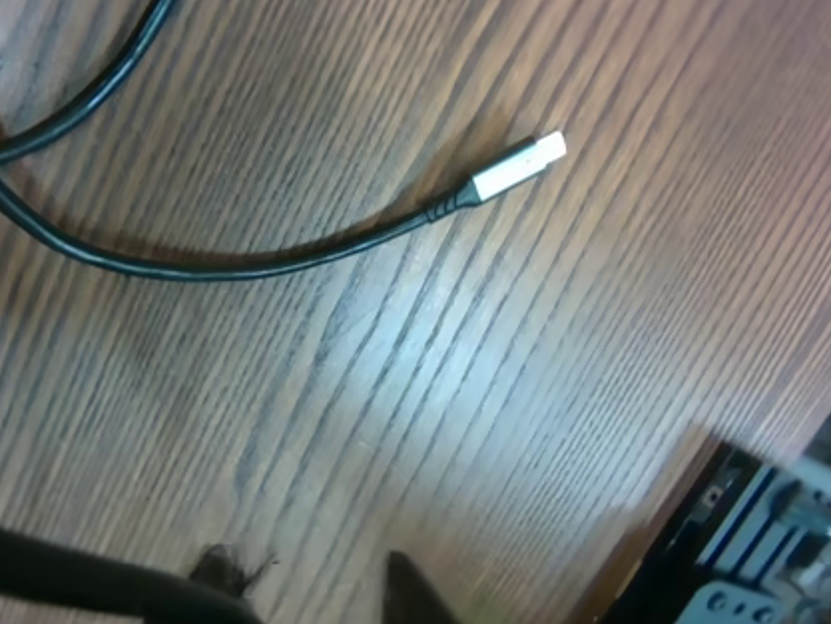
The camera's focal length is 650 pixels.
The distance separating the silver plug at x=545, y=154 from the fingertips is one hundred forty-four millimetres.
